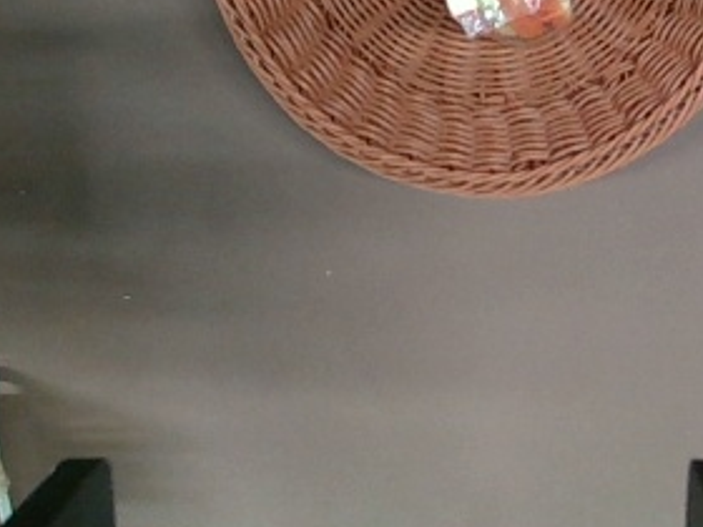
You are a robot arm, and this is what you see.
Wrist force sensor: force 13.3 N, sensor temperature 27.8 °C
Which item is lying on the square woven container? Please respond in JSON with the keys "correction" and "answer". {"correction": "The woven container has a curved, rounded rim and is not square.", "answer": "A shiny orange and white item lies in it."}
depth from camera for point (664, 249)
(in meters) 0.576
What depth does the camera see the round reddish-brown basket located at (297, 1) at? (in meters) 0.537
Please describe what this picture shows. The picture shows a plain grey surface viewed from above, with a woven basket at the top holding a shiny orange and white item, and dark gripper parts at the lower corners.
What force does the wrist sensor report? 13.3 N
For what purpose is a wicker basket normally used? It is normally used for holding or carrying items.
